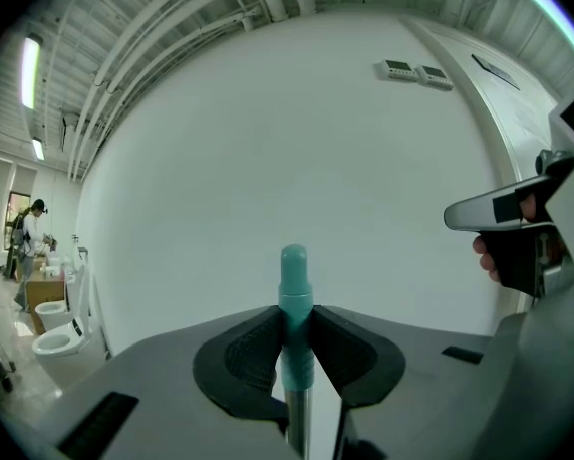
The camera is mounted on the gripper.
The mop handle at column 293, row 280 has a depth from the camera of 94 mm.
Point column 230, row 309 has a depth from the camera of 289 mm.
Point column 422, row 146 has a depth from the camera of 219 mm.
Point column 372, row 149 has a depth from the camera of 249 mm.
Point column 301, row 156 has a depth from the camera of 290 mm.
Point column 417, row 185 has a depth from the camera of 218 mm.
